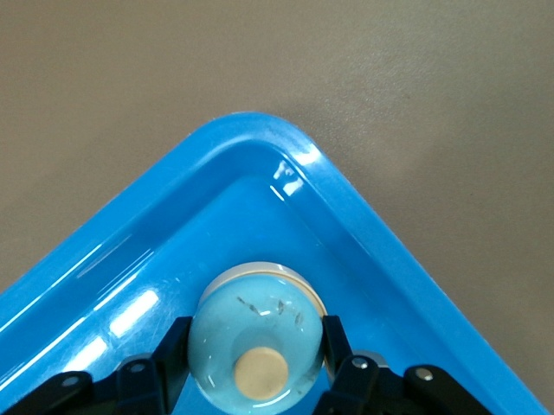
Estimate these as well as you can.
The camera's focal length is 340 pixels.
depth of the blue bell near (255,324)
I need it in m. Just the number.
0.133
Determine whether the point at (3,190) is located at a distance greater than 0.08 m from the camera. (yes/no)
Yes
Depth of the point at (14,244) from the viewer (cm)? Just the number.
17.6
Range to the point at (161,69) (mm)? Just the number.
180
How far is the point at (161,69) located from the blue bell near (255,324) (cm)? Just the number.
14.1
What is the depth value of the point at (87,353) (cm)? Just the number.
17.2
